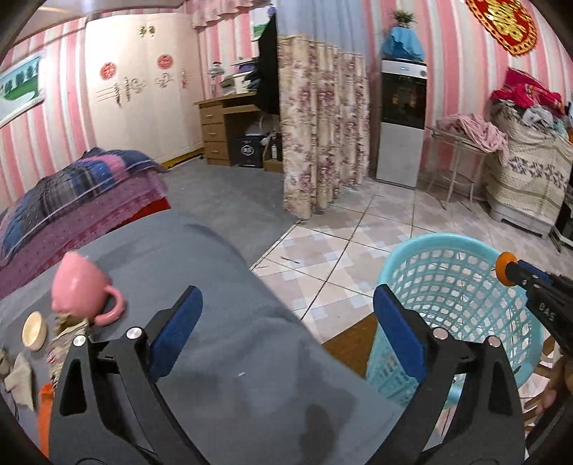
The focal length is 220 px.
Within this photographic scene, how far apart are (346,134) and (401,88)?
660 millimetres

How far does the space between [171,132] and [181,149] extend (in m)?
0.269

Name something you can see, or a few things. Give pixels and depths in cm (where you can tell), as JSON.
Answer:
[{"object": "pink cup", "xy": [82, 286]}, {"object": "basket", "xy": [462, 283], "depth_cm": 27.2}, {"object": "floral curtain", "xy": [319, 125], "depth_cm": 97.7}, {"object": "small wooden bowl", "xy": [34, 331]}, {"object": "grey cloth table", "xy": [233, 358], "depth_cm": 15.8}, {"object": "folded quilt", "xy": [72, 193]}]

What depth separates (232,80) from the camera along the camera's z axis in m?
1.982

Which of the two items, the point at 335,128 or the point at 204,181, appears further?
the point at 204,181

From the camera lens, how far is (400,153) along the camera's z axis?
146.9cm

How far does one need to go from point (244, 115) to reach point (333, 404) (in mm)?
2323

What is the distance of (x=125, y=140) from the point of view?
1805 millimetres

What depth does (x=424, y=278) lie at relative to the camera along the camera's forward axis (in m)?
0.296

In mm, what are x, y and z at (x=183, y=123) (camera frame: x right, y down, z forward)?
(-1310, -1326, 2381)

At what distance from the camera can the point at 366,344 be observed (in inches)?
14.55

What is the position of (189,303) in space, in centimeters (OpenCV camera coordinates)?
(-4.7, 3.7, 9.6)

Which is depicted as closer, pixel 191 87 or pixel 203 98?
pixel 191 87

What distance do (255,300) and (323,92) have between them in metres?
1.017

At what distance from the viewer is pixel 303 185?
1054 mm

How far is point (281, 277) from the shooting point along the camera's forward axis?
0.899 m

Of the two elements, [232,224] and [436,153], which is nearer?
[232,224]

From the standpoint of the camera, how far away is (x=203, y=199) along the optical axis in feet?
5.133
